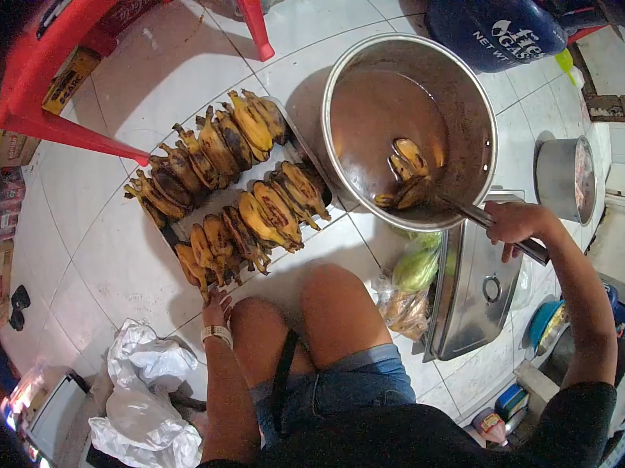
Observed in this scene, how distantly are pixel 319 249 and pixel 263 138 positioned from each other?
28.1 cm

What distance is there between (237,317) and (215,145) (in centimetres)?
35.0

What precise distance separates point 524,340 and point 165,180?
1.528 meters

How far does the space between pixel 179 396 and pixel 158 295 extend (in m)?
0.450

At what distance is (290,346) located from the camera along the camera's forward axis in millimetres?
421

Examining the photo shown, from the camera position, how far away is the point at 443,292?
52.7 cm

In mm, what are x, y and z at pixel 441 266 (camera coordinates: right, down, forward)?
(309, 77, 515)

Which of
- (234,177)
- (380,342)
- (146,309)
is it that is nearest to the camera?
(380,342)

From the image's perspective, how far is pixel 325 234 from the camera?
0.558 metres

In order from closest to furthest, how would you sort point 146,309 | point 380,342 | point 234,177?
point 380,342
point 234,177
point 146,309

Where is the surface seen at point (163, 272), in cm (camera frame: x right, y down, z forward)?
(-39.1, 9.7, 53.6)

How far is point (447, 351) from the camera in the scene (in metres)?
0.543

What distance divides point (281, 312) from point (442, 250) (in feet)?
1.298

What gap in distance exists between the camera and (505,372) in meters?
0.800

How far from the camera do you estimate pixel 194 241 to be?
0.420 m

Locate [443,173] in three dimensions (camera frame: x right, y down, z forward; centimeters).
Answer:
(29.0, -13.7, 46.6)

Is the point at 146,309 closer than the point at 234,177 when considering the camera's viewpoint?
No

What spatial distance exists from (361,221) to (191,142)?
40.2 centimetres

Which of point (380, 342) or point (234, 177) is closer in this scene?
point (380, 342)

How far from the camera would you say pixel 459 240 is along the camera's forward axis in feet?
1.546

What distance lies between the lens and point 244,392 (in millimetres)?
286

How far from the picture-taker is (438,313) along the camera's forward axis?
546mm
